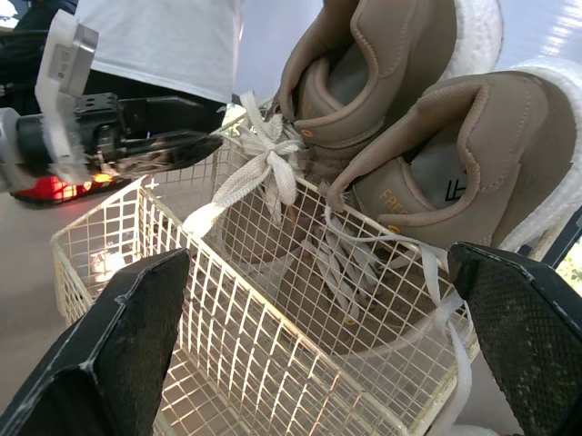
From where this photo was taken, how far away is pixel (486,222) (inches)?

6.8 inches

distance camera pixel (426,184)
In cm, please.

20.6 centimetres

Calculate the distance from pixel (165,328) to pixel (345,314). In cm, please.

19.6 centimetres

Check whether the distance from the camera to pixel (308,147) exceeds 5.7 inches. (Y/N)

Y

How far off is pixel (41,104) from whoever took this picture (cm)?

23.2 centimetres

